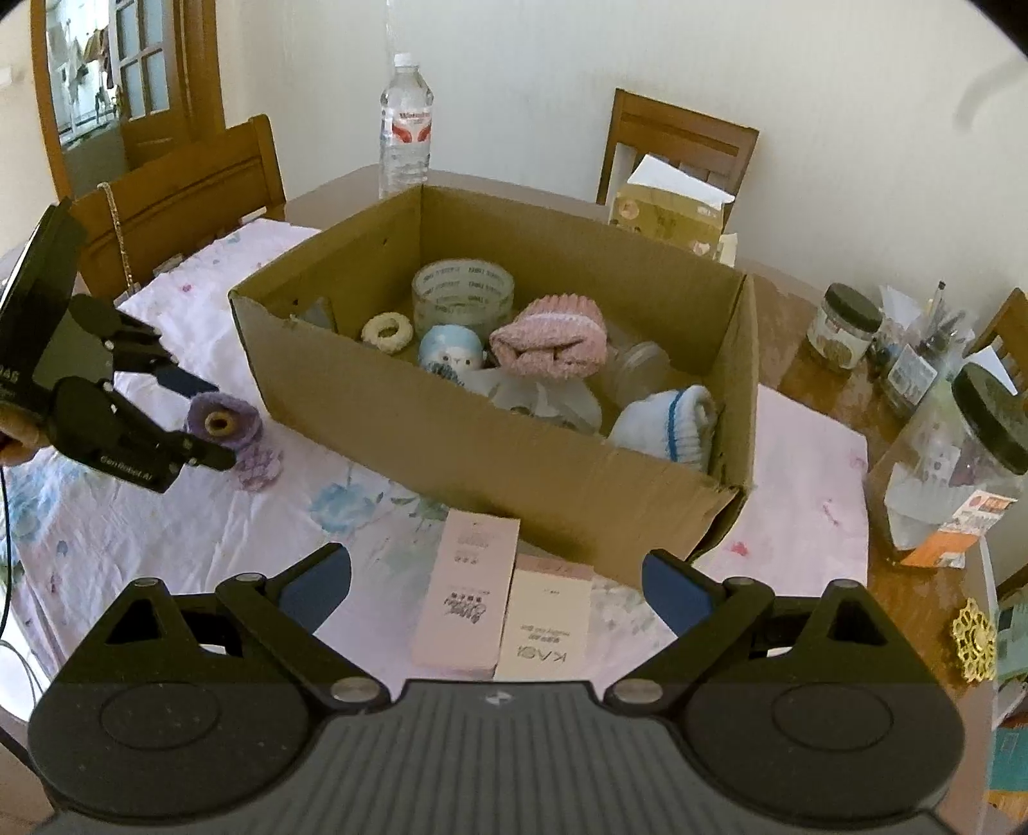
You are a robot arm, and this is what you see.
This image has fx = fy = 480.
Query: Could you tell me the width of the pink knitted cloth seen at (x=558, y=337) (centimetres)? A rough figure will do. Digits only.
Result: 7
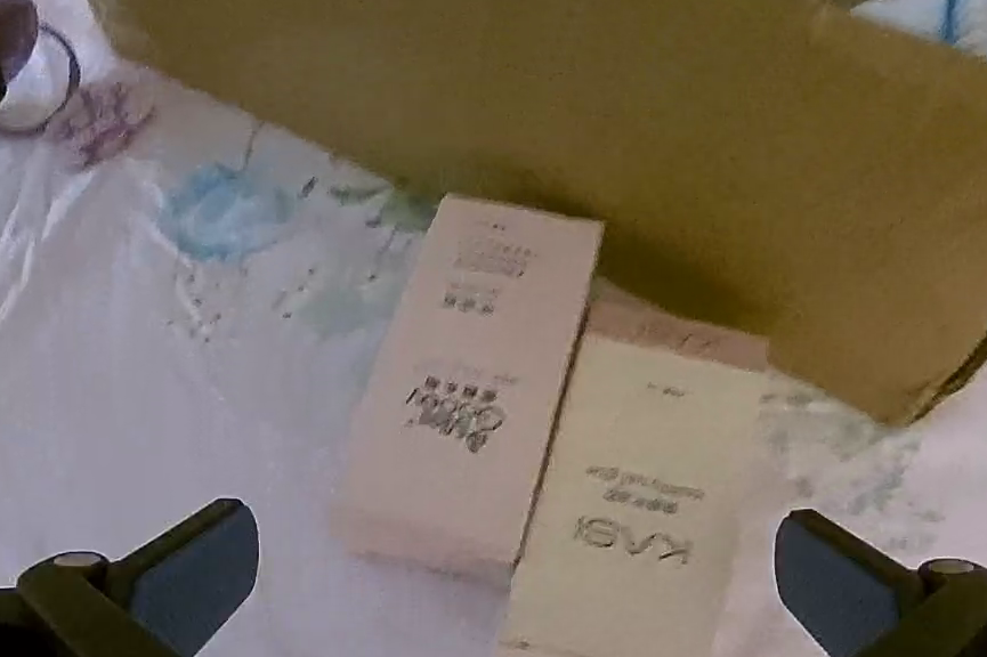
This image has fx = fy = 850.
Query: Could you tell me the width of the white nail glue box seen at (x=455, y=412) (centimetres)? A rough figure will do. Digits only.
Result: 4
